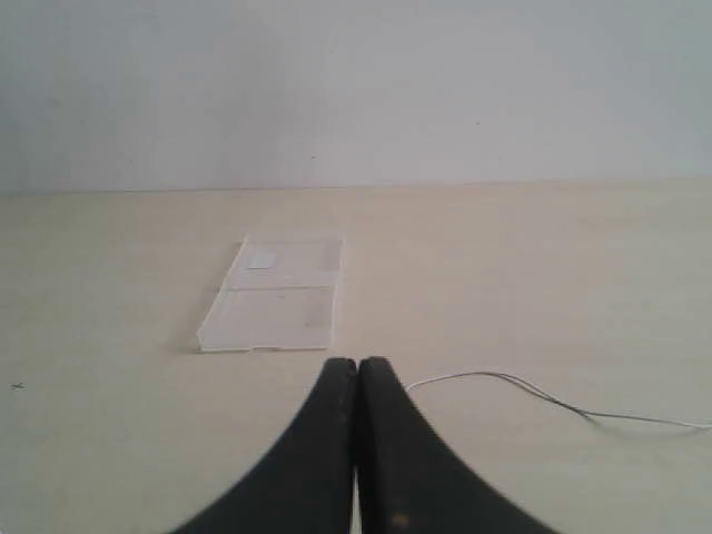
What margin of depth does the spot at 671,45 have over the spot at 289,491? Tell me briefly.
=> It's 53.5 cm deeper.
Need the farther of the spot at 498,251 and the spot at 354,61 from the camera. Tell me briefly.
=> The spot at 354,61 is more distant.
In this picture, how far from the camera is the spot at 639,316? Tell me briefly.
=> Around 45.2 cm.
